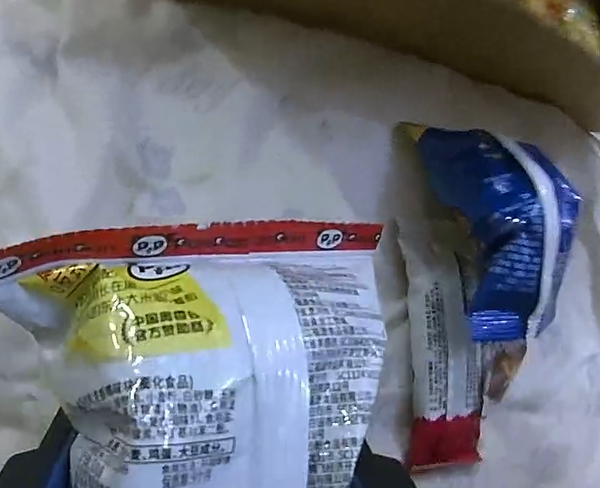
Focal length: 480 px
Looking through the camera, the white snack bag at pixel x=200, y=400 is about 0.077 meters away.
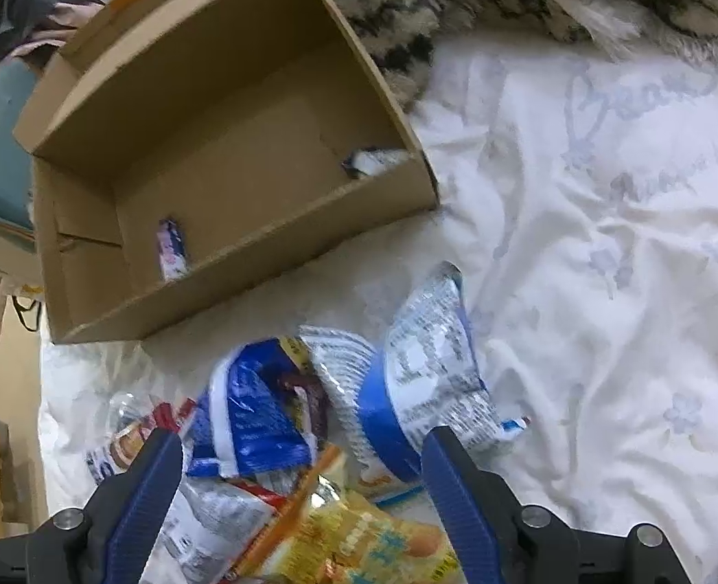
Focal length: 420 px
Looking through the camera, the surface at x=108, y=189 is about 0.366 meters away.
